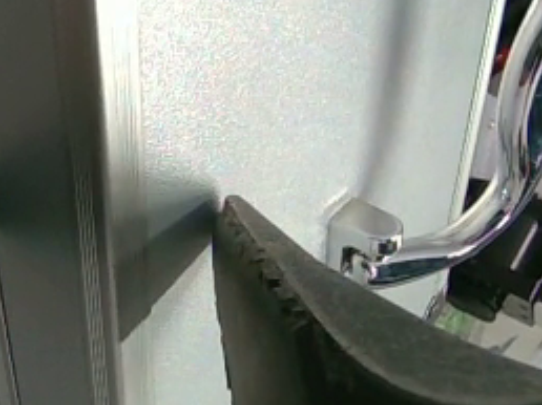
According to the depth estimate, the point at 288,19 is 0.142 meters from the camera.
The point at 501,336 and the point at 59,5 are 0.531 meters apart.
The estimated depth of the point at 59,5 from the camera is 0.101 meters.
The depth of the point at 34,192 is 0.125 meters.
